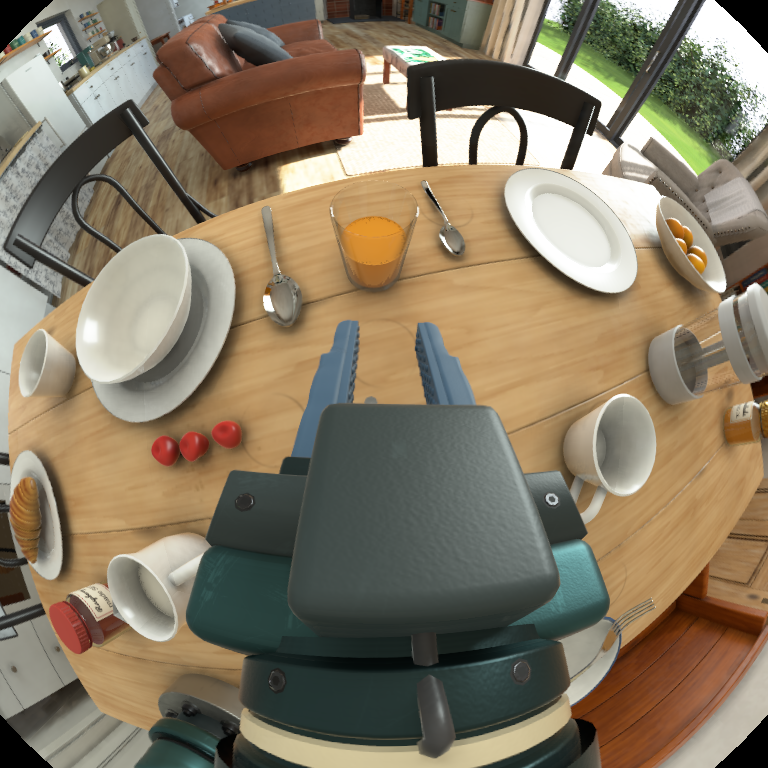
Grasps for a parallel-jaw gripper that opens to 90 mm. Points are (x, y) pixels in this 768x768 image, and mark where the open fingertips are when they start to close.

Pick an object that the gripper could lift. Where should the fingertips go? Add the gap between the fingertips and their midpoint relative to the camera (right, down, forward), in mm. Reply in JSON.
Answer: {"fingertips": [[230, 460], [236, 410]], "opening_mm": 47, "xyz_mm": [-141, 48, 259]}

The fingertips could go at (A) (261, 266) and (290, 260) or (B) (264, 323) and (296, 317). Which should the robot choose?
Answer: A

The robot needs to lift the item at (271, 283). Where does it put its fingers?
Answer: [[264, 269], [289, 262]]

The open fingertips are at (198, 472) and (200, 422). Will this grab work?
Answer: Yes

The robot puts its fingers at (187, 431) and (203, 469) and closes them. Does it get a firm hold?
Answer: Yes

